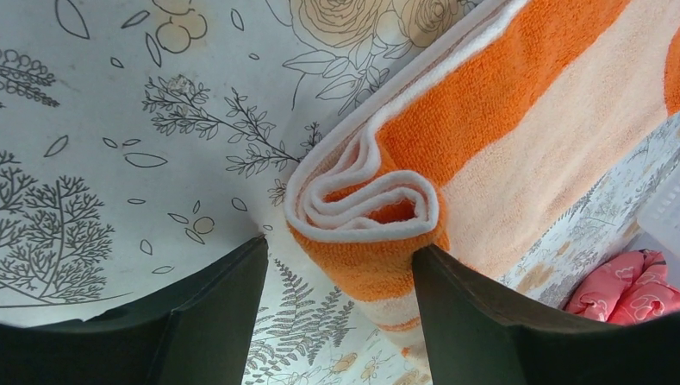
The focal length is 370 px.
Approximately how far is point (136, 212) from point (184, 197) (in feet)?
0.05

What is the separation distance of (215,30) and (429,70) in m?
0.08

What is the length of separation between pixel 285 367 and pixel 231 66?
168 millimetres

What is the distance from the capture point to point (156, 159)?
0.362 feet

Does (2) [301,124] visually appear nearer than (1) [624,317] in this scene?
Yes

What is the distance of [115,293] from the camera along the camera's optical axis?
0.410ft

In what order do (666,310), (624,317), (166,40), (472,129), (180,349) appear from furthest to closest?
(624,317)
(666,310)
(472,129)
(166,40)
(180,349)

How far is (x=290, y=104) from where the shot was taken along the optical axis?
0.412ft

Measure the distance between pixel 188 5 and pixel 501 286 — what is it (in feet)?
0.35

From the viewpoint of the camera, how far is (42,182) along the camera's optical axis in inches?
3.81

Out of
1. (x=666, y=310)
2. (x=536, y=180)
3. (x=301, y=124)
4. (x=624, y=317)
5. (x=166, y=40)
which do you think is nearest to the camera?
(x=166, y=40)

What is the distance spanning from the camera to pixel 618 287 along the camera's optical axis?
52.3cm

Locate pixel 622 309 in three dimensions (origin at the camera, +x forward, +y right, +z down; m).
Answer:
(0.515, 0.401, 0.166)

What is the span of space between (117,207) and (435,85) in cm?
11.6

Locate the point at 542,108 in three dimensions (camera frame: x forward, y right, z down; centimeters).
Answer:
(19.4, 10.7, -4.4)

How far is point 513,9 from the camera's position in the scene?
14.4cm

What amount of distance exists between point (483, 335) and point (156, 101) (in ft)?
0.33

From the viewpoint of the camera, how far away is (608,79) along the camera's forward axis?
0.22 metres

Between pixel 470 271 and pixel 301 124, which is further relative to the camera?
pixel 301 124

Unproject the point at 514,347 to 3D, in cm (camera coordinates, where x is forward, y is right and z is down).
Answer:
(6.1, 2.9, 2.6)

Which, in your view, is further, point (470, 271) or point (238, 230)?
point (238, 230)

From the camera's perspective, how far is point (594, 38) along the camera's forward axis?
0.621 feet

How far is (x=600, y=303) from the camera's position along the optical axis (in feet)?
1.63
